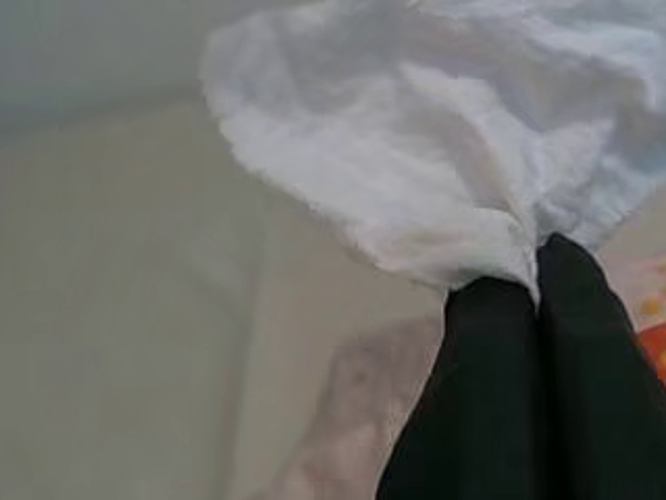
Question: Point to the crumpled white tissue. Answer 'None' if you can't see it.
Answer: (471, 126)

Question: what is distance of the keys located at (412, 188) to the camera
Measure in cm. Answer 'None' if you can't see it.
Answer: None

Question: Am I right that point (50, 59) is closer to the camera than point (398, 351), or not? Yes or no?
Answer: no

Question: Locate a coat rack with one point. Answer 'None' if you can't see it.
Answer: None

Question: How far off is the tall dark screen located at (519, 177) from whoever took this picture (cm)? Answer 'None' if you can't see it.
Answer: None

